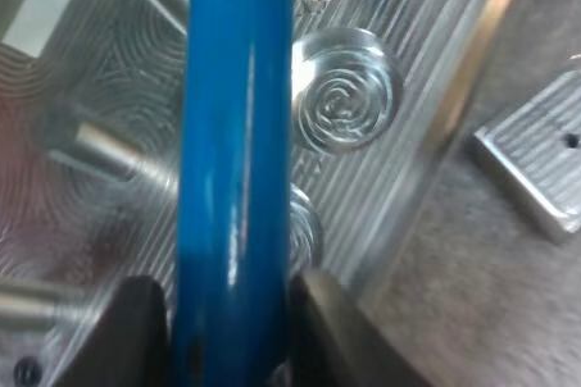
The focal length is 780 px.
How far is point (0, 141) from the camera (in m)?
0.274
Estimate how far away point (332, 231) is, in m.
0.226
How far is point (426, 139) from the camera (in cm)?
22.5
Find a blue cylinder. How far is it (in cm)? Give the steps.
Position in the image: (240, 158)
Edge pixels: (180, 178), (289, 181)
Span in pixels = √((289 - 180)² + (181 - 178)²) = 109 px
True span ≈ 1.4 cm
Depth = focal length · true span / span in pixels = 780 · 1.4 / 109 = 10.0 cm
